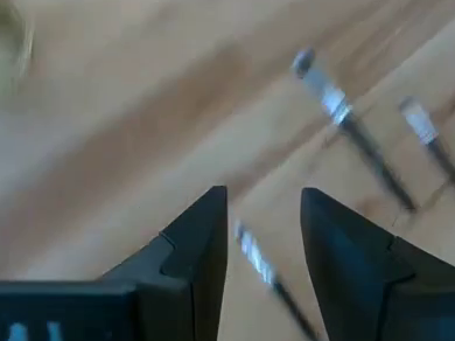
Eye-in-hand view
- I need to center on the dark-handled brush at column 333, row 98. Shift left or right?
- Right.
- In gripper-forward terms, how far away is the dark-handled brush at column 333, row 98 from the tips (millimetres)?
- About 169 millimetres.
